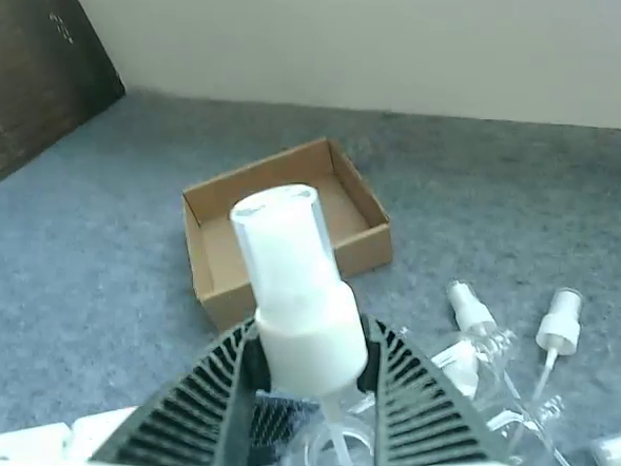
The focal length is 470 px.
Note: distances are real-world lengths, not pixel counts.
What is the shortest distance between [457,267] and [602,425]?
14.0 centimetres

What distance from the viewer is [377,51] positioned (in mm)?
504

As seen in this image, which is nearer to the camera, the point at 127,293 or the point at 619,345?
the point at 619,345

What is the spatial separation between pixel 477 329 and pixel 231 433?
249 millimetres

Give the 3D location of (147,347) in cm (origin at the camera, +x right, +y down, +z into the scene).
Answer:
(-13.0, 9.1, 38.2)

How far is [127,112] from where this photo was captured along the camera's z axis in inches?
28.30

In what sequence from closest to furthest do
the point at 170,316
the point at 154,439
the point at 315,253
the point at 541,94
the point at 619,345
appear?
the point at 154,439
the point at 315,253
the point at 619,345
the point at 170,316
the point at 541,94

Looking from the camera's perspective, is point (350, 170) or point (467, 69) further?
point (467, 69)

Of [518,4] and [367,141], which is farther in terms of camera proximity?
[367,141]

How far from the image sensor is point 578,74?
423mm

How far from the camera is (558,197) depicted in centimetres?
38.8

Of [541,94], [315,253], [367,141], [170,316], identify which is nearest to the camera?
[315,253]

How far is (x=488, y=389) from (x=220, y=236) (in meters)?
0.271

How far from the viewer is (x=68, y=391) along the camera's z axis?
369 millimetres

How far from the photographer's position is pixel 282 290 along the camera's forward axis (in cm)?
10.7

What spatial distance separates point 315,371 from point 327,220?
32.7 centimetres

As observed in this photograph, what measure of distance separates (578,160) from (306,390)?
39.5 centimetres

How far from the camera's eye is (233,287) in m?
0.349

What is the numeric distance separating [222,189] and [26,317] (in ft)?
0.697

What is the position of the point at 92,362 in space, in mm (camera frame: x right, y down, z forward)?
(-174, 103, 384)

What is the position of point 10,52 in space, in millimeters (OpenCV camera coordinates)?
(-396, -239, 639)

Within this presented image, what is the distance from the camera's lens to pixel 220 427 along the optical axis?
8.9 centimetres

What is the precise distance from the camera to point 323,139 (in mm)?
462
